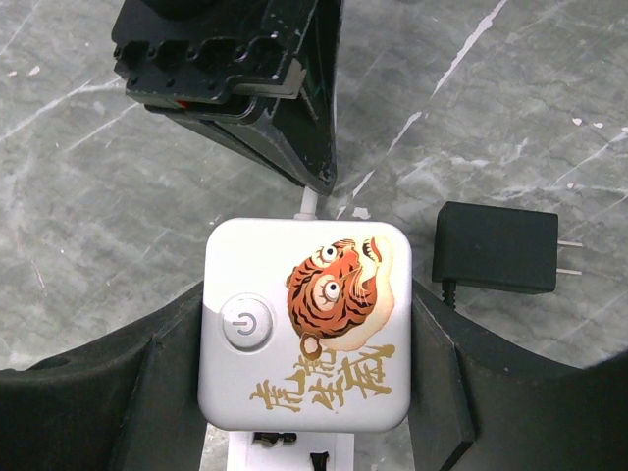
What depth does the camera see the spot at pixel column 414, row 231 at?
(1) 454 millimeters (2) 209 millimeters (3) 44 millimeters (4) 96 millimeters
(2)
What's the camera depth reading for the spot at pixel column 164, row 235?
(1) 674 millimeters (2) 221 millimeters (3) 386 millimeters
(2)
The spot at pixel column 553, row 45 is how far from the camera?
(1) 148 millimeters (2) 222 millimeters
(2)
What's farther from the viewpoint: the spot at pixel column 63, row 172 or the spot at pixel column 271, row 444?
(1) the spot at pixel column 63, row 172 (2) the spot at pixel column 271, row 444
(1)
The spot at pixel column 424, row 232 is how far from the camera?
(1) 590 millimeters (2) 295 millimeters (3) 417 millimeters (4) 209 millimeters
(4)
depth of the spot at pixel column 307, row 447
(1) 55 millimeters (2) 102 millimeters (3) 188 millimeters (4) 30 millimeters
(3)
